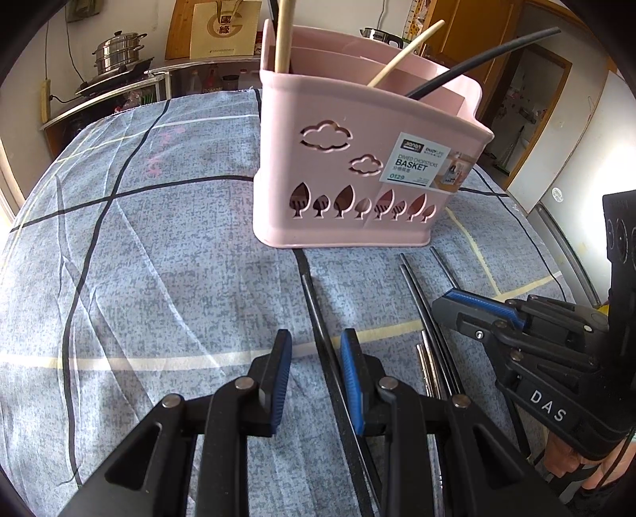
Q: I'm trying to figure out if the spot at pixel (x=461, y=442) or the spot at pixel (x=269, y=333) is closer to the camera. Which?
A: Out of the spot at pixel (x=461, y=442) and the spot at pixel (x=269, y=333), closest to the camera is the spot at pixel (x=461, y=442).
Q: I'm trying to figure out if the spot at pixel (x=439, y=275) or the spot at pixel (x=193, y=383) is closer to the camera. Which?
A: Out of the spot at pixel (x=439, y=275) and the spot at pixel (x=193, y=383), closest to the camera is the spot at pixel (x=193, y=383).
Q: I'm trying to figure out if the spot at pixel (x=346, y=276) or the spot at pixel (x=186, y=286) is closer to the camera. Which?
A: Out of the spot at pixel (x=346, y=276) and the spot at pixel (x=186, y=286), closest to the camera is the spot at pixel (x=186, y=286).
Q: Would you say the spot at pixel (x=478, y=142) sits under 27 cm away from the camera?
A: Yep
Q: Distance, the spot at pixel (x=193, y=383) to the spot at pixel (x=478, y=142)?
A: The spot at pixel (x=193, y=383) and the spot at pixel (x=478, y=142) are 21.1 cm apart.
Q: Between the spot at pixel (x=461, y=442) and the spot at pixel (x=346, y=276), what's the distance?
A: Going straight from the spot at pixel (x=461, y=442) to the spot at pixel (x=346, y=276) covers 11.9 cm.
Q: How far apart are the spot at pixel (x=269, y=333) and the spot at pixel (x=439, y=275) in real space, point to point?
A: A straight line from the spot at pixel (x=269, y=333) to the spot at pixel (x=439, y=275) would be 13.2 cm long.
